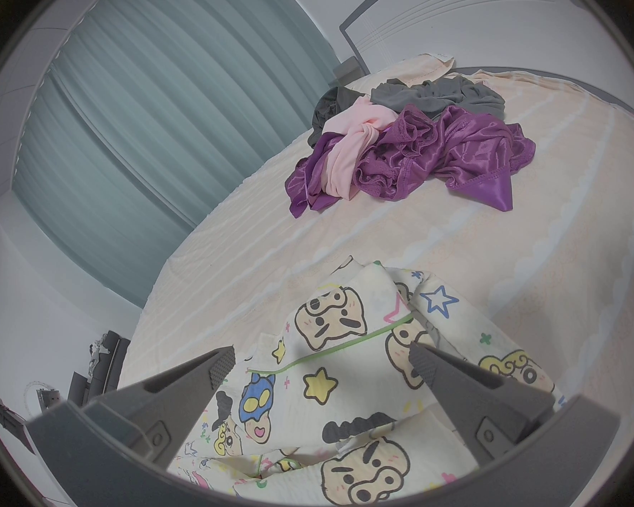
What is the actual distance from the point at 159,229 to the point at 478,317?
2003 millimetres

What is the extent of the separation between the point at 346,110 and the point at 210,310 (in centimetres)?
45.6

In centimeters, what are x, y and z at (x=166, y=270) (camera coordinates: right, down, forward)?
(-93.2, 9.9, 95.3)

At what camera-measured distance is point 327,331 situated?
122mm

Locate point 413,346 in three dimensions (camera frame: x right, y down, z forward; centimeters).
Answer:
(5.3, 5.0, 8.7)

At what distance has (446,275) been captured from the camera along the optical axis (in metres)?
0.130

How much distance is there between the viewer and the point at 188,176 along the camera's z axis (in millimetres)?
1209

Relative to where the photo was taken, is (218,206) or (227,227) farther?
(218,206)

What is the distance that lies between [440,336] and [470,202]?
137 millimetres

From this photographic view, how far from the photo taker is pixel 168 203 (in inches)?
49.88

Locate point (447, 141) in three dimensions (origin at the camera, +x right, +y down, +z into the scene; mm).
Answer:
(145, -125, 161)

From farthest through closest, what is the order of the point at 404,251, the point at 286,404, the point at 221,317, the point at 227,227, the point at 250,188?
the point at 250,188, the point at 227,227, the point at 221,317, the point at 404,251, the point at 286,404

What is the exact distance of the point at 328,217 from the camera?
27.2 centimetres

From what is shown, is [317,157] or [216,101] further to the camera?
[216,101]

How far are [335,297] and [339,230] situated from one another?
4.91 inches

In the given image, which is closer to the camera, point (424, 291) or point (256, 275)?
point (424, 291)

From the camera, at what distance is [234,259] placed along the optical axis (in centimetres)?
37.8

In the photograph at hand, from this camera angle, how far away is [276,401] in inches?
4.44

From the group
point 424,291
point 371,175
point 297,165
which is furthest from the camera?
point 297,165

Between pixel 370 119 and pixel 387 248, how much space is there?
20.1cm

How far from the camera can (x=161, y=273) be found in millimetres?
1047

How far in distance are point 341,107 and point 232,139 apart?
3.747ft

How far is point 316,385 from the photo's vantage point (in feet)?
0.354
